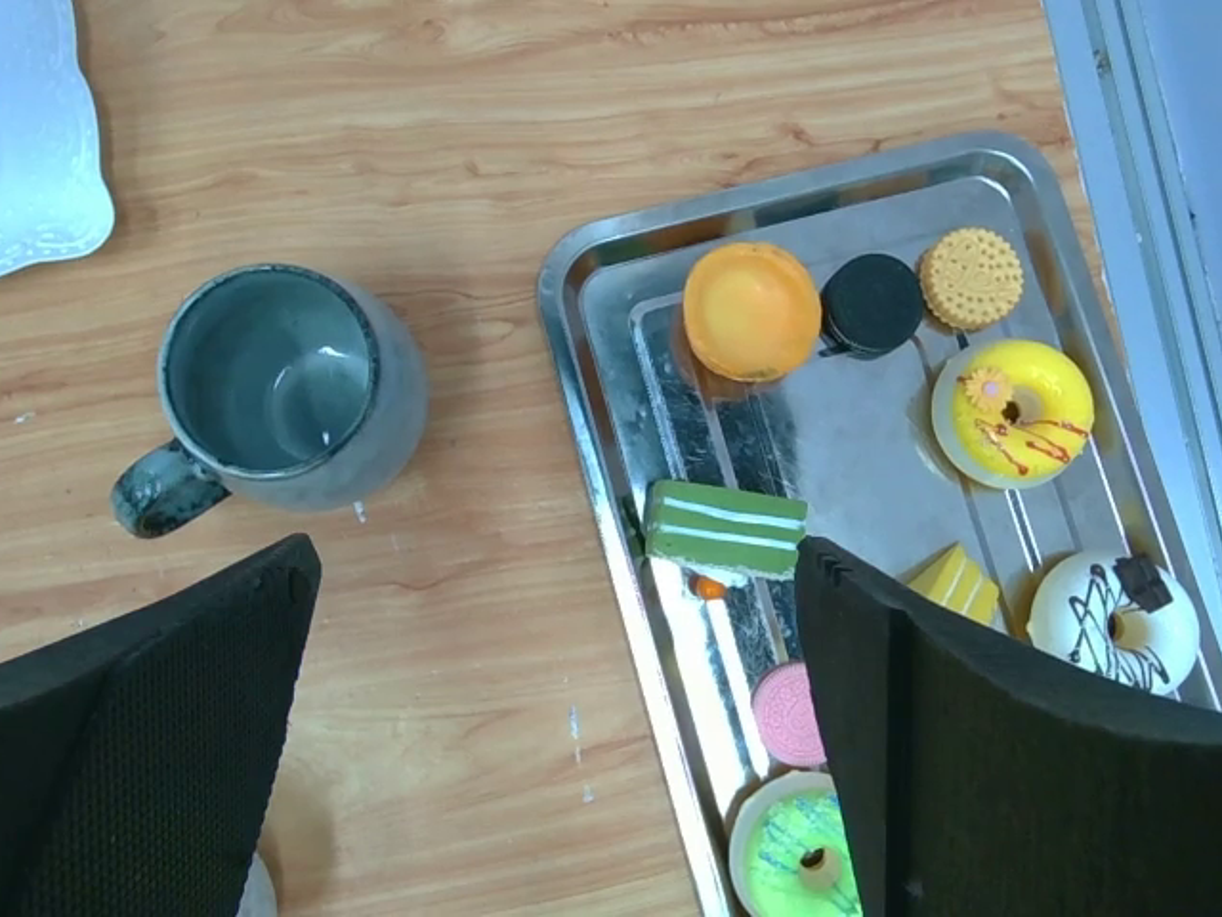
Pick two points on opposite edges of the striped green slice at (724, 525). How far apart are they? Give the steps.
True size ≈ 4.1 cm
Opposite edges: (714, 579), (731, 489)
Apparent size = √((731 − 714)² + (579 − 489)²) = 92 px
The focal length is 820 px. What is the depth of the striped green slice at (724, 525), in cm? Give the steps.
Depth = focal length × true size ÷ apparent size = 820 × 4.1 ÷ 92 = 36.5 cm
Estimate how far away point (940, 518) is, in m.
0.38
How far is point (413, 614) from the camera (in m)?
0.37
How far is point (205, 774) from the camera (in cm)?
10.6
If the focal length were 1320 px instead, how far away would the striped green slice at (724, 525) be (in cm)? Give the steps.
Depth = focal length × true size ÷ apparent size = 1320 × 4.1 ÷ 92 = 58.8 cm
